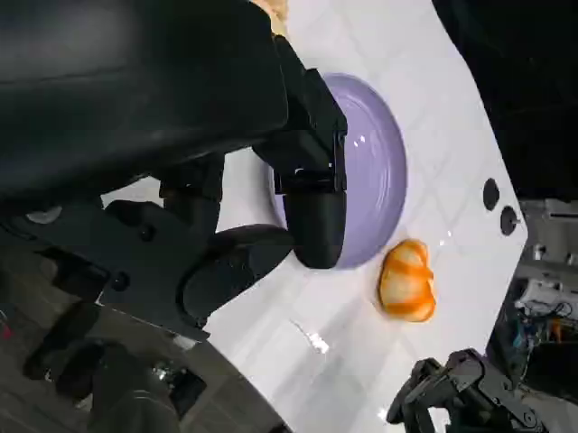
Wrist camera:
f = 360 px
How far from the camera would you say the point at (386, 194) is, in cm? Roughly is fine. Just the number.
42
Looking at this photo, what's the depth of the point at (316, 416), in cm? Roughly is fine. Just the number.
38
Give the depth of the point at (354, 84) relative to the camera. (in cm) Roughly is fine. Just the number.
37
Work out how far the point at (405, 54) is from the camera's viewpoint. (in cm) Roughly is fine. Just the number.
46
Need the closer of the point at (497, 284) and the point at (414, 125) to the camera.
point at (414, 125)
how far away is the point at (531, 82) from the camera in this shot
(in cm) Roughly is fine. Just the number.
74
